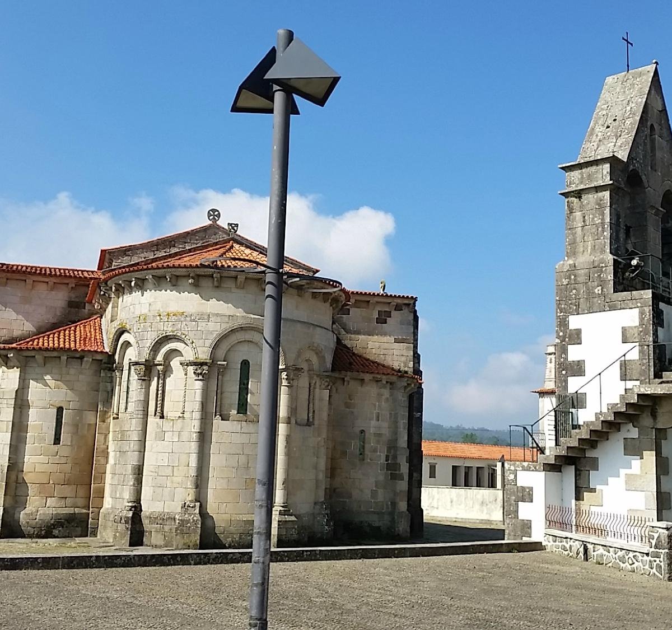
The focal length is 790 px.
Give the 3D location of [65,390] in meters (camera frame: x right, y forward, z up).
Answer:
(-7.29, 21.23, -2.03)

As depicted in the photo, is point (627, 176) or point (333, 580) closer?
point (333, 580)

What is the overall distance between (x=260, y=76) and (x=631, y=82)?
16816 millimetres

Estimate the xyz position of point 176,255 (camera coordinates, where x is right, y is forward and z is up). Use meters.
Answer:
(-4.69, 23.12, 1.74)

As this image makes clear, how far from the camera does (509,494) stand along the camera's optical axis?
19047 millimetres

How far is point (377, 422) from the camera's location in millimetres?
23828

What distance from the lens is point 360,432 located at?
23688 millimetres

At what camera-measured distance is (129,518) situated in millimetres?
18984

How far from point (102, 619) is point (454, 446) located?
42939 mm

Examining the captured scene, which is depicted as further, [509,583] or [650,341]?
[650,341]

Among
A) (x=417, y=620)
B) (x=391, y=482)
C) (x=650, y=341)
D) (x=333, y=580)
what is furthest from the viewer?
(x=391, y=482)

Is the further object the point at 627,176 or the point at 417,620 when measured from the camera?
the point at 627,176

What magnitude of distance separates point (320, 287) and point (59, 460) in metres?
8.34

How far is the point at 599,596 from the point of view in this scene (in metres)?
13.1

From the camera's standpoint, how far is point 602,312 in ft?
60.4

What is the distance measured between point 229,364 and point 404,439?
7193 mm

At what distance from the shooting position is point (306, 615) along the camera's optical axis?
10.7 m

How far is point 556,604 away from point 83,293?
56.4 feet

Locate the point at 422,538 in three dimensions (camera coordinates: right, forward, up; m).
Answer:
(2.69, 24.53, -6.95)

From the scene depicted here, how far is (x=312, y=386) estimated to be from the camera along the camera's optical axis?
69.3 ft

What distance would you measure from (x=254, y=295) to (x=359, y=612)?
10319 mm

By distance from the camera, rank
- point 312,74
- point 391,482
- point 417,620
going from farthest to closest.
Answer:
point 391,482, point 417,620, point 312,74

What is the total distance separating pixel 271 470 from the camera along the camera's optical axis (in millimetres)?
6125
